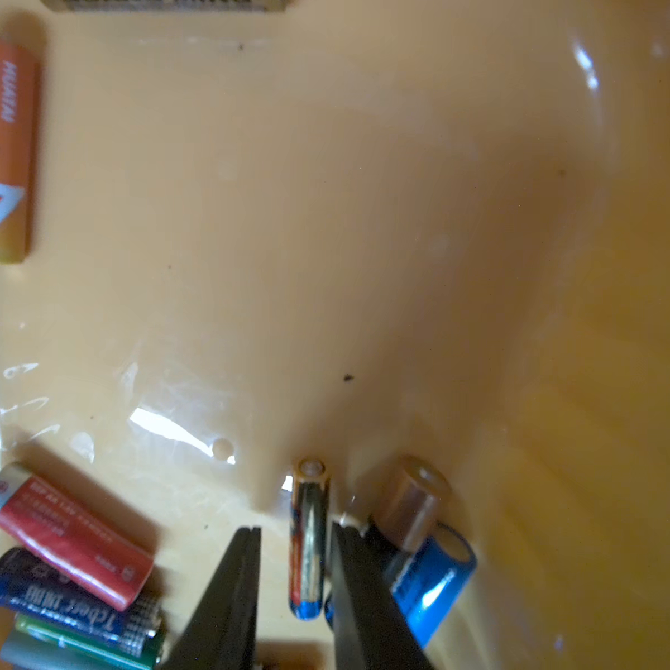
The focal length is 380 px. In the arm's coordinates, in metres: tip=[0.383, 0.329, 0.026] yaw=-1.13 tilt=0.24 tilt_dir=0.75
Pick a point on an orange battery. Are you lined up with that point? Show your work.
Orange battery: pixel (5, 68)
Where the gripper would land: (291, 544)
Offset right in the picture ≈ -0.058 m
Offset up in the picture ≈ 0.102 m
Picture right, in the arm's axes = (cos(yaw), sin(yaw)) = (cos(-1.13), sin(-1.13)) = (0.427, -0.904)
Picture up, in the arm's axes = (-sin(yaw), cos(yaw)) = (0.904, 0.427)
Move = offset right × picture right + offset up × picture up = -0.058 × (0.427, -0.904) + 0.102 × (0.904, 0.427) = (0.067, 0.096) m
New position = tip + move = (0.383, 0.329) + (0.067, 0.096) = (0.450, 0.425) m
Distance to move = √(0.067² + 0.096²) = 0.117 m
Lined up (within 0.02 m)? 0.117 ≥ 0.02, so no
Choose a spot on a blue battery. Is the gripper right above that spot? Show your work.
Blue battery: pixel (441, 566)
Where the gripper would land: (291, 544)
Offset right in the picture ≈ 0.038 m
Offset up in the picture ≈ -0.002 m
Picture right, in the arm's axes = (cos(yaw), sin(yaw)) = (cos(-1.13), sin(-1.13)) = (0.427, -0.904)
Picture up, in the arm's axes = (-sin(yaw), cos(yaw)) = (0.904, 0.427)
Move = offset right × picture right + offset up × picture up = 0.038 × (0.427, -0.904) + (-0.002) × (0.904, 0.427) = (0.014, -0.035) m
New position = tip + move = (0.383, 0.329) + (0.014, -0.035) = (0.397, 0.294) m
Distance to move = √(0.014² + (-0.035)²) = 0.038 m
Lined up (within 0.02 m)? 0.038 ≥ 0.02, so no
